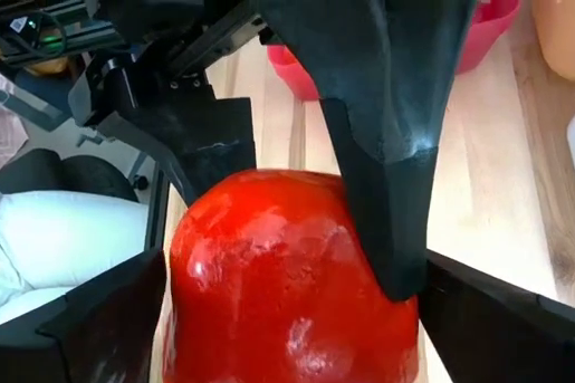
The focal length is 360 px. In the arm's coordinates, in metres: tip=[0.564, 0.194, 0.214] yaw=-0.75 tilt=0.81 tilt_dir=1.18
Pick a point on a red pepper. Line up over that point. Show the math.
Red pepper: at (289, 331)
Spot straight below the gripper: (356, 317)
Gap right in the picture ≈ 0.004 m
Gap up in the picture ≈ -0.019 m
Picture right, in the arm's axes = (cos(yaw), sin(yaw)) = (cos(-0.75), sin(-0.75)) = (0.732, -0.682)
Picture up, in the arm's axes = (-sin(yaw), cos(yaw)) = (0.682, 0.732)
Move = gap right × picture right + gap up × picture up = 0.004 × (0.732, -0.682) + (-0.019) × (0.682, 0.732) = (-0.010, -0.017) m
Target = tip + move = (0.564, 0.194) + (-0.010, -0.017) = (0.554, 0.177) m
Distance to move = √((-0.010)² + (-0.017)²) = 0.01972 m
Lined up to begin with (within 0.02 m)? 0.01972 < 0.02, so yes
